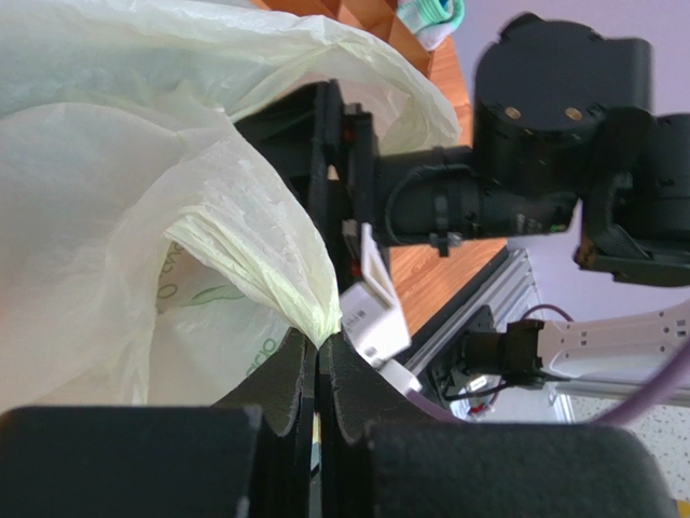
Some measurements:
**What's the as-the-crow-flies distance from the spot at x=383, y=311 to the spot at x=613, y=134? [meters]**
My estimate is 0.125 m.

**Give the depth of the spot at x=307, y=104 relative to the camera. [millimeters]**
Looks like 281 mm.

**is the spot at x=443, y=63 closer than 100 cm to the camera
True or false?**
true

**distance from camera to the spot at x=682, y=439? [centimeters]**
217.3 cm or so.

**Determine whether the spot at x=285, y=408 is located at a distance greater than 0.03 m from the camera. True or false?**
true

